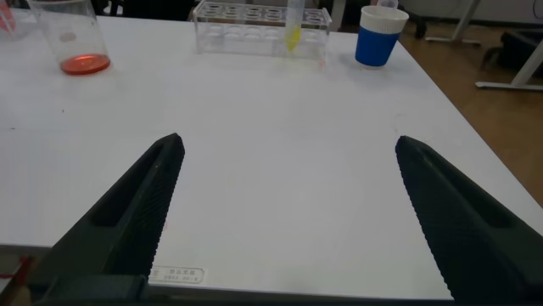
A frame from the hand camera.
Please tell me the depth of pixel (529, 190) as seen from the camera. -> The camera sees pixel (529, 190) at a depth of 50.9 inches.
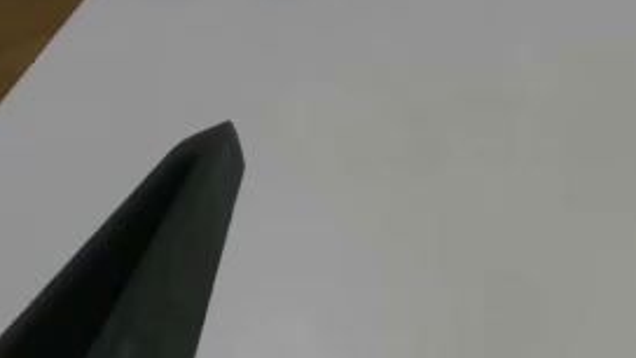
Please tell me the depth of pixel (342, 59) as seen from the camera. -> The camera sees pixel (342, 59) at a depth of 16.2 inches.
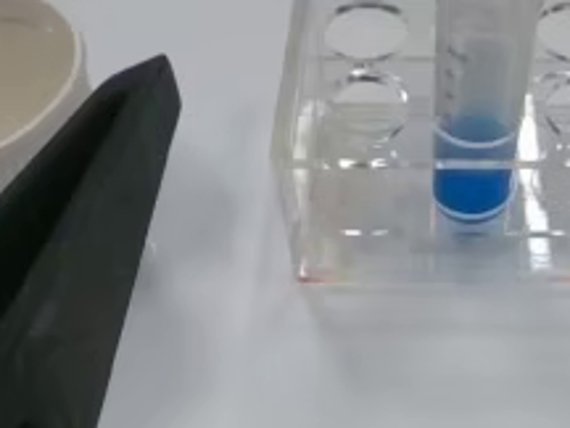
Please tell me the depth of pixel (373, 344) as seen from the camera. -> The camera sees pixel (373, 344) at a depth of 11.6 inches.
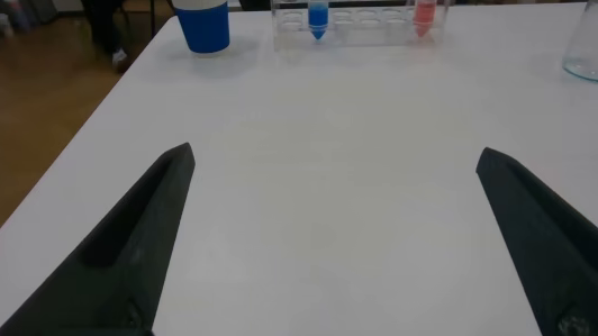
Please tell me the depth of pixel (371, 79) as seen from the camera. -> The camera sees pixel (371, 79) at a depth of 17.7 inches.
